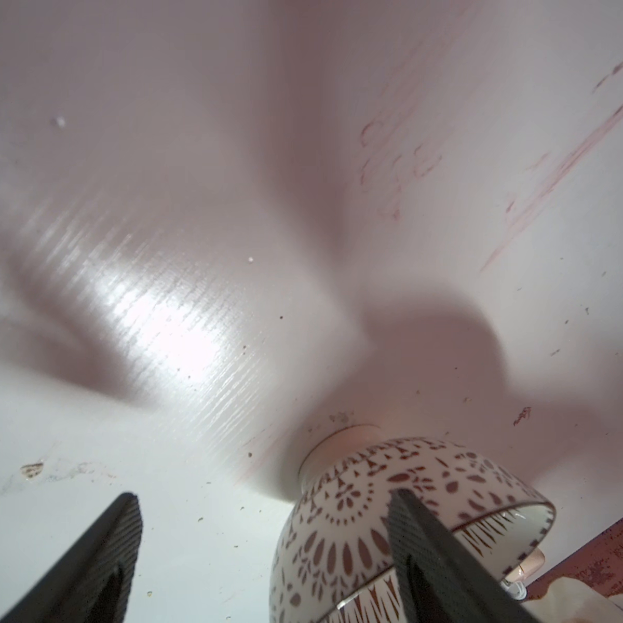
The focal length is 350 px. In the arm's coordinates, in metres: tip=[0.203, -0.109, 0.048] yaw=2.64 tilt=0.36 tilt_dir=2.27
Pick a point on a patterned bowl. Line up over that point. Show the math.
Patterned bowl: at (332, 565)
Going straight down, the gripper lands at: (228, 398)
Gap right in the picture: about 0.018 m
Gap up in the picture: about -0.024 m
Picture right, in the arm's axes = (cos(yaw), sin(yaw)) = (cos(2.64), sin(2.64)) = (-0.877, 0.481)
Picture up, in the arm's axes = (-sin(yaw), cos(yaw)) = (-0.481, -0.877)
Move = gap right * picture right + gap up * picture up = 0.018 * (-0.877, 0.481) + (-0.024) * (-0.481, -0.877) = (-0.004, 0.030) m
Goal = tip + move = (0.203, -0.109) + (-0.004, 0.030) = (0.199, -0.079) m
Distance to move = sqrt((-0.004)^2 + 0.030^2) = 0.030 m
Lined up already (within 0.02 m)? 0.030 >= 0.02, so no
